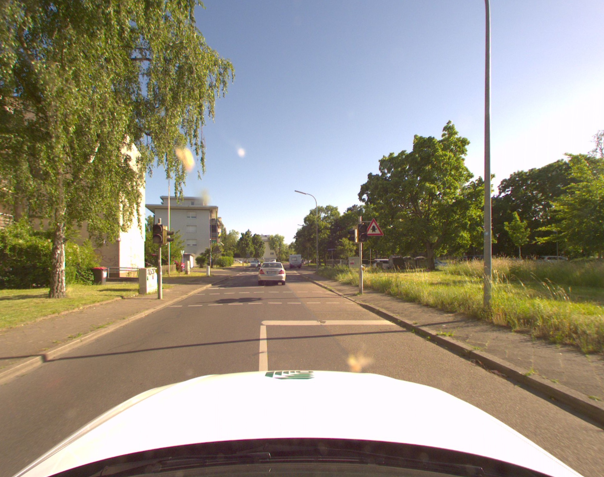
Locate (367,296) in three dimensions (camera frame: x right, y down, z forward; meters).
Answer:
(2.64, 2.37, 12.07)

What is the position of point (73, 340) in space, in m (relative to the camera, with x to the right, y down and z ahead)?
(-4.46, 1.97, 5.35)

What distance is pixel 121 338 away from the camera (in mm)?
5797

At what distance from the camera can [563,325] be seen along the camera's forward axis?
551 cm

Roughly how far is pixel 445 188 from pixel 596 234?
1395cm

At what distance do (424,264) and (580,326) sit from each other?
104 feet

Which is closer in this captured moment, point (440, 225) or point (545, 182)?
point (440, 225)

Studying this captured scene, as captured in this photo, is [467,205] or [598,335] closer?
[598,335]

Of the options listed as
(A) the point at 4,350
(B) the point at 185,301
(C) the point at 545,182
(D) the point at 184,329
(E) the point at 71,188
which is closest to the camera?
(A) the point at 4,350

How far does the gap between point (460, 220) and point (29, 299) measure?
3325 cm

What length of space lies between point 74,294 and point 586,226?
980 inches

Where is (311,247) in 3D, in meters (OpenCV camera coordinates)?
(1.66, 1.93, 59.23)

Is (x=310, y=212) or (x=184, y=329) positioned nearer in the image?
(x=184, y=329)

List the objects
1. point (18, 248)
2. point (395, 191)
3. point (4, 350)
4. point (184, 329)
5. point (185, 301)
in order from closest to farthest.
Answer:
point (4, 350)
point (184, 329)
point (185, 301)
point (18, 248)
point (395, 191)

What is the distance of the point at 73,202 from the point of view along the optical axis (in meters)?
10.1

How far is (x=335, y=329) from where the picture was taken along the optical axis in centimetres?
660

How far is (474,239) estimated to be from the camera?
97.9 feet

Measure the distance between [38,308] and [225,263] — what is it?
163 ft

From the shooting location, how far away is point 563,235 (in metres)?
17.8

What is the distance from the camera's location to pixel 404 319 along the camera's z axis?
7357 mm

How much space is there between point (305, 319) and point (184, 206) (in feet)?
181

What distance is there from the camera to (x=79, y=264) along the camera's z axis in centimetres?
1545

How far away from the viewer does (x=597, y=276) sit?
12.7 metres
